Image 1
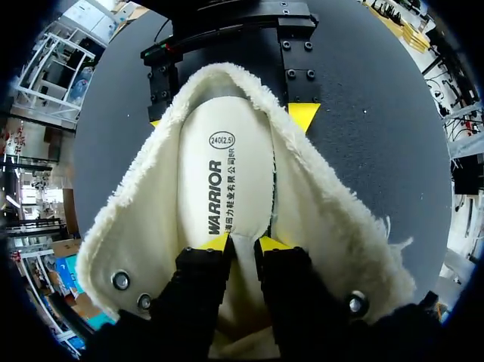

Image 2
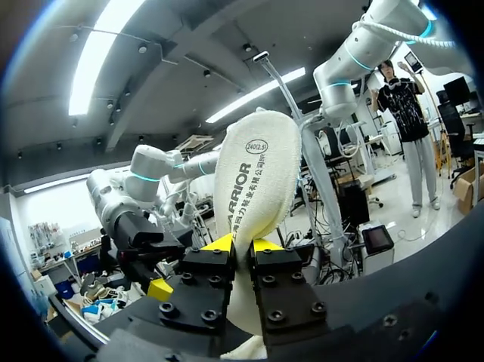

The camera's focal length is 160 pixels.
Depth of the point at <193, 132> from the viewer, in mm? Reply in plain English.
It's 5122 millimeters away.
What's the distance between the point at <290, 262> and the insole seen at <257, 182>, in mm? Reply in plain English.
They're about 62 millimeters apart.
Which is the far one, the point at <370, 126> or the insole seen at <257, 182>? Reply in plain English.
The point at <370, 126> is further.
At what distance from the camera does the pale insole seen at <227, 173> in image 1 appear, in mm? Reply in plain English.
Looks like 99 millimeters.
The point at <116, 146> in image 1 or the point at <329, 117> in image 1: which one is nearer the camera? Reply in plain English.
It's the point at <329, 117> in image 1.
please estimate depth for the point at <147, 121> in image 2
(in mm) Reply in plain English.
3608 millimeters, roughly.
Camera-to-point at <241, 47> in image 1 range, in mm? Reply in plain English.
Estimated at 126 millimeters.
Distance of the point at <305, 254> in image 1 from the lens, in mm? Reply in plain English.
It's about 70 millimeters away.
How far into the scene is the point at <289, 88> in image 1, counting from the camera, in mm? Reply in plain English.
I'd estimate 83 millimeters.
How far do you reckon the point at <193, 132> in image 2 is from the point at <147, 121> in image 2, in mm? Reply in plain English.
About 1771 millimeters.
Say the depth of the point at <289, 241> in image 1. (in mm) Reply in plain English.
Depth: 84 millimeters.
